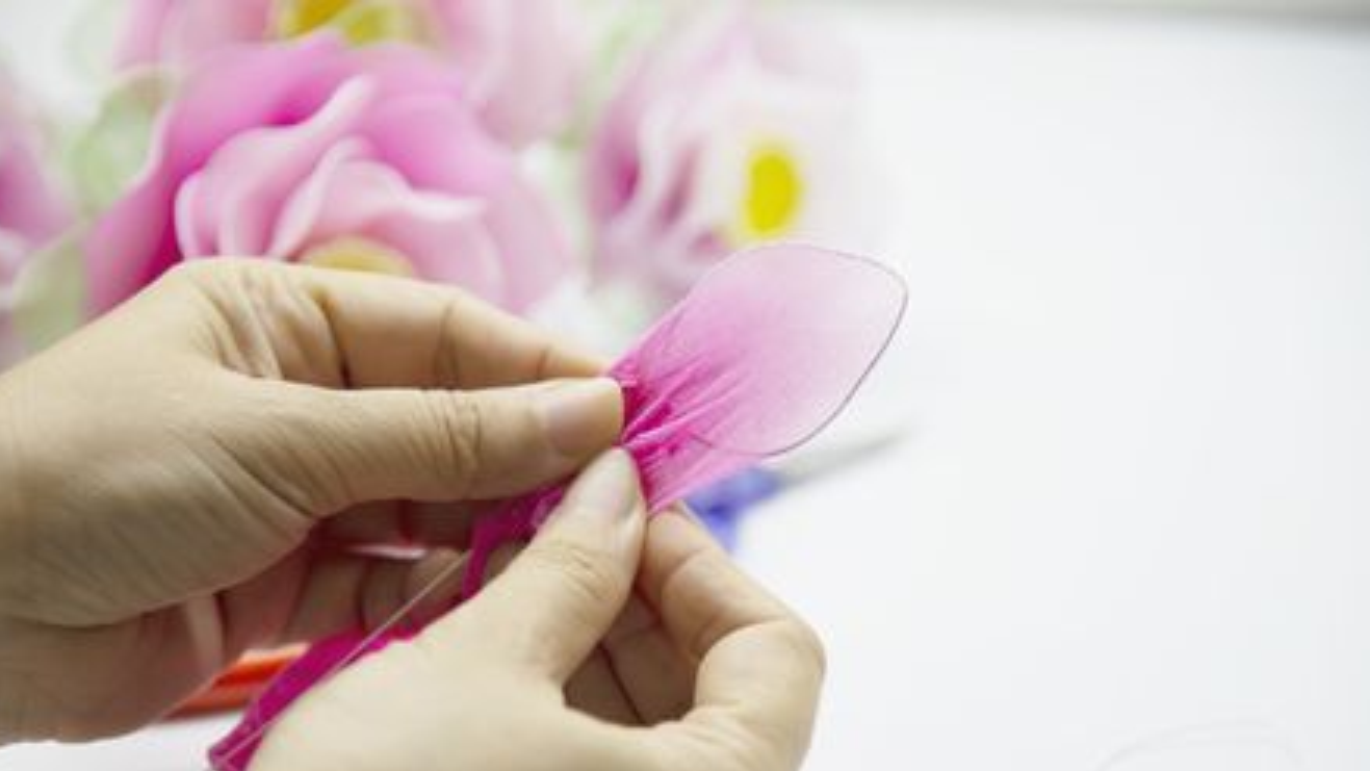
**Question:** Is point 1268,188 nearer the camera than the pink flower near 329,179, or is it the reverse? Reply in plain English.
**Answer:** The pink flower near 329,179.

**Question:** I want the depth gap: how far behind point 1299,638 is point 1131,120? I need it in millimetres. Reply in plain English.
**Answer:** About 286 mm further away.

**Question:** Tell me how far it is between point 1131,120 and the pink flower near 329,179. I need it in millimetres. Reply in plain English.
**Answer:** 397 mm

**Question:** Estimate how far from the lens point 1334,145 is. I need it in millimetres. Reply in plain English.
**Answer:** About 944 mm.

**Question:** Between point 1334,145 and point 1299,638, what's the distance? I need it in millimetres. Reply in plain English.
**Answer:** approx 306 mm

